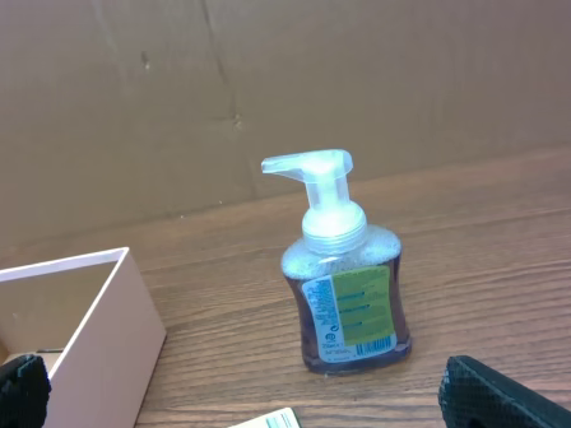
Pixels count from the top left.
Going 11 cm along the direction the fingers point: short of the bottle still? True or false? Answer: true
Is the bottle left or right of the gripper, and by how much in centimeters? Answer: right by 6.6 cm
